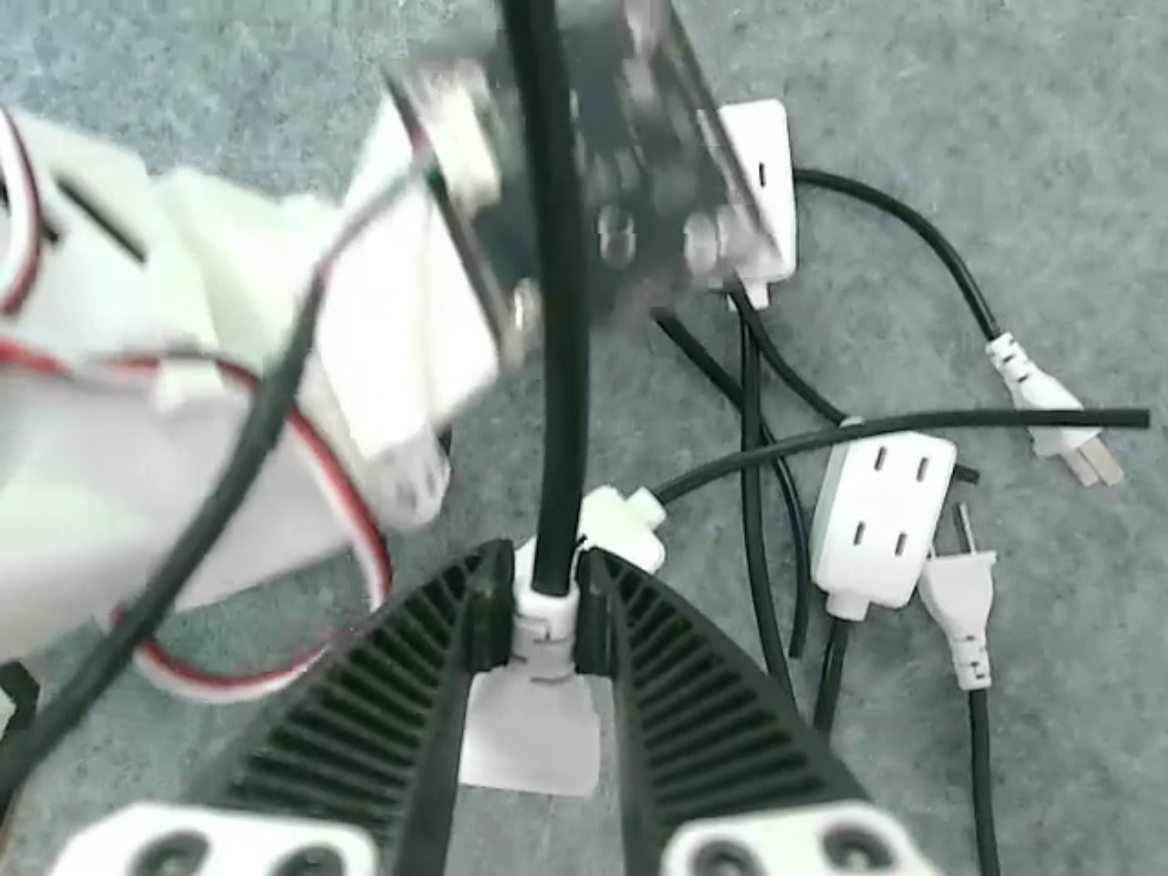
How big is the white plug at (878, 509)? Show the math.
True size ≈ 5.7 cm
Edges: (846, 620), (901, 432)
Size in pixels = √((901 − 846)² + (620 − 432)²) = 196 px
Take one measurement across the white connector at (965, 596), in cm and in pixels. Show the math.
True size ≈ 2.0 cm
Edges: (920, 595), (991, 598)
Size in pixels = √((991 − 920)² + (598 − 595)²) = 71 px
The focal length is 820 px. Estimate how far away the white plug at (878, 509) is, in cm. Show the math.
Depth = focal length × true size / size in pixels = 820 × 5.7 / 196 = 23.8 cm
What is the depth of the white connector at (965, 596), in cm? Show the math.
Depth = focal length × true size / size in pixels = 820 × 2.0 / 71 = 23.1 cm
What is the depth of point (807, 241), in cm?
25.8
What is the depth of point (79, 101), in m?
0.241
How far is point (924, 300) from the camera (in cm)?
26.0
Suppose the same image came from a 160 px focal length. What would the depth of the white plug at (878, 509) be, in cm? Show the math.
Depth = focal length × true size / size in pixels = 160 × 5.7 / 196 = 4.7 cm
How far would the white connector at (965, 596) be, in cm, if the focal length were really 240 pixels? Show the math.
Depth = focal length × true size / size in pixels = 240 × 2.0 / 71 = 6.8 cm
